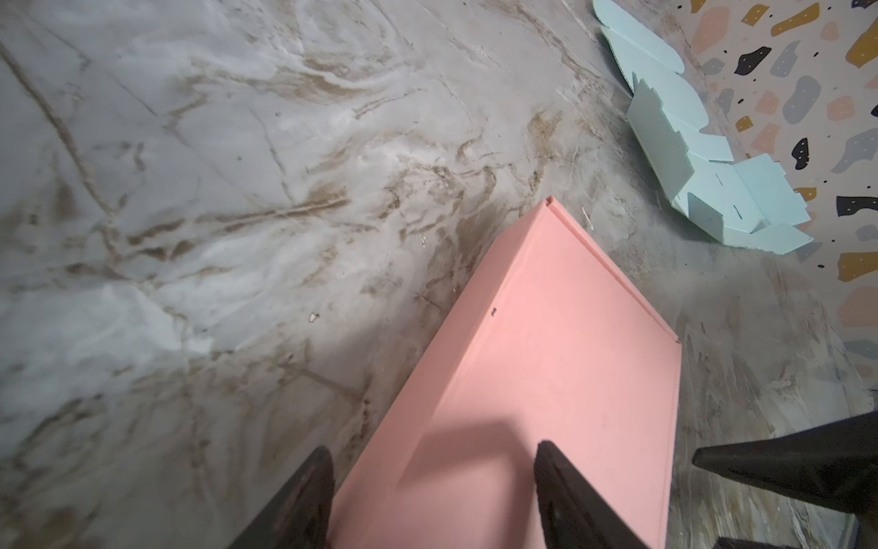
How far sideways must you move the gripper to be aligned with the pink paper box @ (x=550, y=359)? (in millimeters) 45 mm right
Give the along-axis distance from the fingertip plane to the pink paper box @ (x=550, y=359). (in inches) 1.2 in
